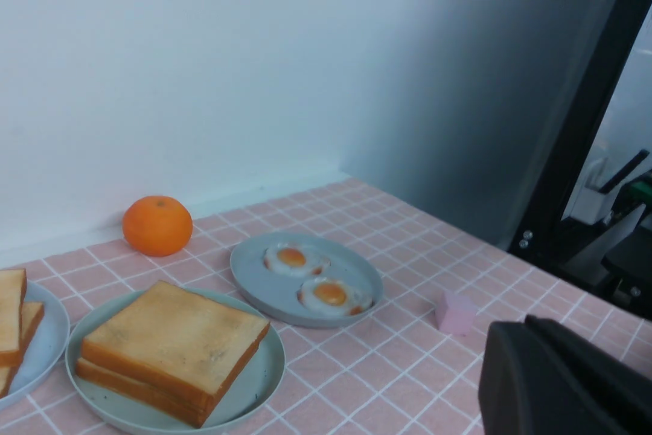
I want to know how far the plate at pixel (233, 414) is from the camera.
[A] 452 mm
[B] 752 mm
[A]
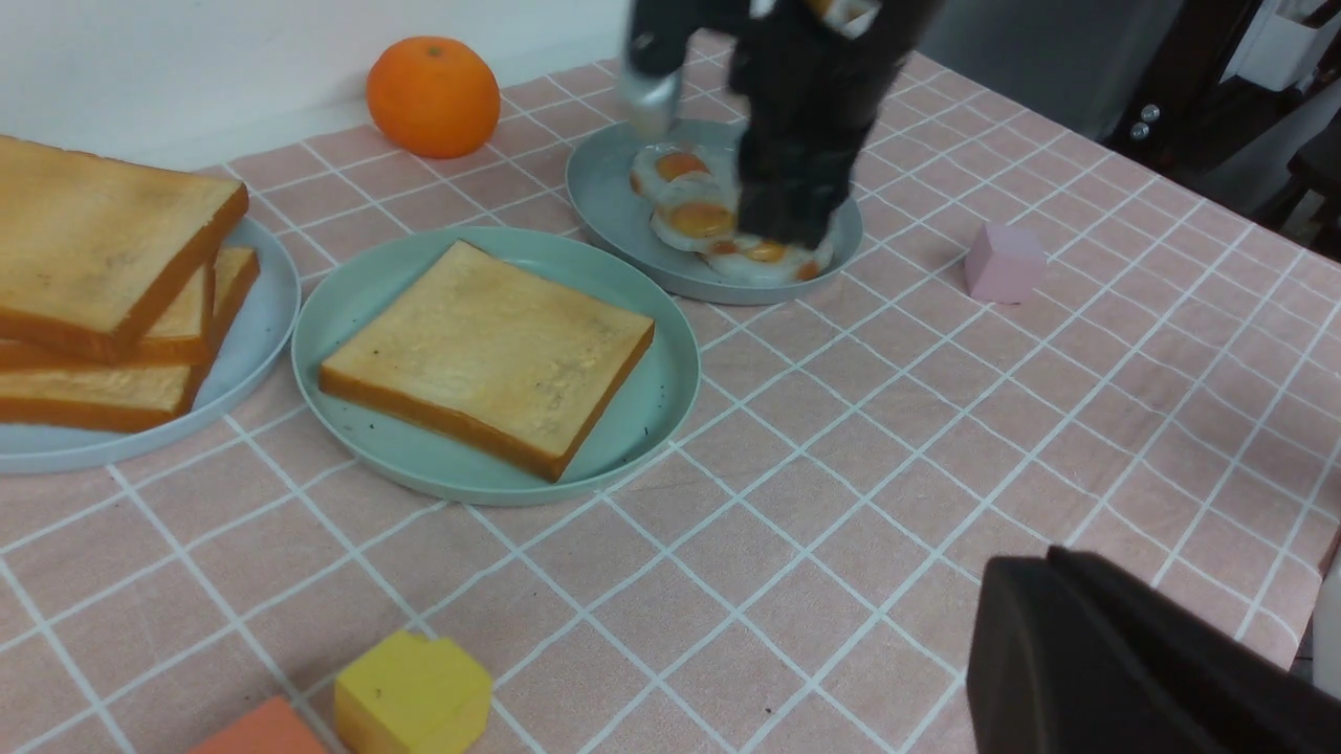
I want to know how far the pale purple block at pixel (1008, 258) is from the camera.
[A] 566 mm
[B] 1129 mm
[A]
